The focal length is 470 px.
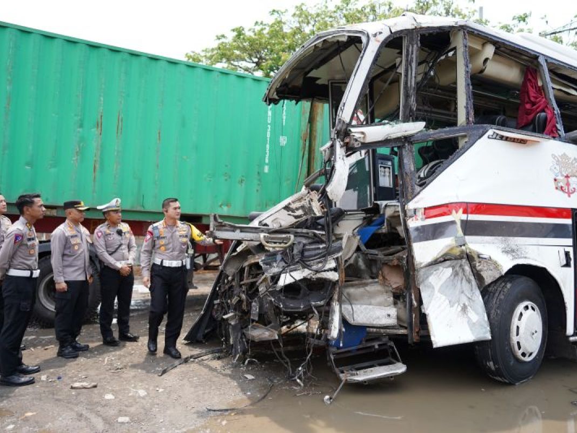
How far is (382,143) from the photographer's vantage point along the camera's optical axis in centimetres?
363

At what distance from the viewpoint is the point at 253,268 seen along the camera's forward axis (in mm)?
4203

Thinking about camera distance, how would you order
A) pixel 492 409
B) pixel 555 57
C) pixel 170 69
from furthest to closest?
1. pixel 170 69
2. pixel 555 57
3. pixel 492 409

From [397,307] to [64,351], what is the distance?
3266 mm

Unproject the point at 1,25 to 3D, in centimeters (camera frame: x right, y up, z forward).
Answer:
(-333, 221, 550)

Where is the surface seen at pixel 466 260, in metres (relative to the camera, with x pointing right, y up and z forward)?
(1.33, -0.33, 3.49)

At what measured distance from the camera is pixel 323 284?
3.74 metres

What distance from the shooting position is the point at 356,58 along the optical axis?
4.33 m

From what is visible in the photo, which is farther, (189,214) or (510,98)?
(189,214)

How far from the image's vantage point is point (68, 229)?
478 cm

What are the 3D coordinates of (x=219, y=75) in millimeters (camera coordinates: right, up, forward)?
(-983, 2020, 6736)

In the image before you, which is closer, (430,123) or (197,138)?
(430,123)

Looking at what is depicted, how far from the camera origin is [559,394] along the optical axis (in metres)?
3.78

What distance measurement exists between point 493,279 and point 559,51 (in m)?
2.45

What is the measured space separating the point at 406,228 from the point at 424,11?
14.3 m

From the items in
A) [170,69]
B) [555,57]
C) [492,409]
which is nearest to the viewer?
[492,409]

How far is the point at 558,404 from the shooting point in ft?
11.7

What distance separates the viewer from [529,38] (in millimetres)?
4140

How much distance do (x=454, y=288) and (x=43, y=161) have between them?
492 centimetres

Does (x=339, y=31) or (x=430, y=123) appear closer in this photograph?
(x=339, y=31)

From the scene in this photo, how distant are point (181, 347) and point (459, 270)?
3012 mm

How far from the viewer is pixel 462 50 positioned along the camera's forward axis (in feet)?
12.3

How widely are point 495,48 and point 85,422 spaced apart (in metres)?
4.27
